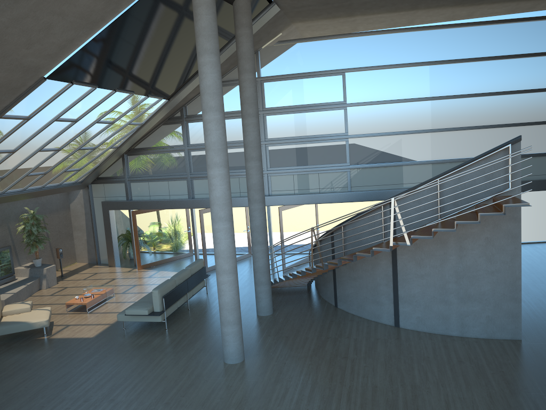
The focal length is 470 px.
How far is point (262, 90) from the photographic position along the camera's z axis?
548 inches

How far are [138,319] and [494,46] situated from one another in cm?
1169

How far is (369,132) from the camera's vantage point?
44.6ft

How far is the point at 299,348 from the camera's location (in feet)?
28.9

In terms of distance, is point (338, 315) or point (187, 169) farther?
point (187, 169)

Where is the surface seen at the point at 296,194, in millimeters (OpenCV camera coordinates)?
(698, -306, 13917)

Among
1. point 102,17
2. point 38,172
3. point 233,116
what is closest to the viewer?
point 102,17

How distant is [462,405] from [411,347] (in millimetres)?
1919

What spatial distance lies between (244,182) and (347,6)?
573cm

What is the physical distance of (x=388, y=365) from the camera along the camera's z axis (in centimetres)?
790

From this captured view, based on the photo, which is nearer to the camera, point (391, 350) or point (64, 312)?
point (391, 350)

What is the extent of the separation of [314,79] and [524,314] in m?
8.07

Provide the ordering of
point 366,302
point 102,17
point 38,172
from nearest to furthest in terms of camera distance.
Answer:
1. point 102,17
2. point 366,302
3. point 38,172

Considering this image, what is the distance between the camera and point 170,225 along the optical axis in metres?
16.5

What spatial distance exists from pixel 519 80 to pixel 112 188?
513 inches

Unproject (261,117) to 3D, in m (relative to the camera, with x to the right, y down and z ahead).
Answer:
(-0.36, -2.58, 14.01)

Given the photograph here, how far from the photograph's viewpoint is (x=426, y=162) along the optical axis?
13.5 meters

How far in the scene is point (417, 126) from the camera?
529 inches

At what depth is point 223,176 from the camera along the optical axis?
7.96 metres

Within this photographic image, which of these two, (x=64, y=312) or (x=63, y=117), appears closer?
(x=63, y=117)

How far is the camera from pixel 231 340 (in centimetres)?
830

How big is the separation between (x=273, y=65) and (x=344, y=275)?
6.73m

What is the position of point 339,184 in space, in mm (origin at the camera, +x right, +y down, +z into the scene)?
(1966, -603, 13896)
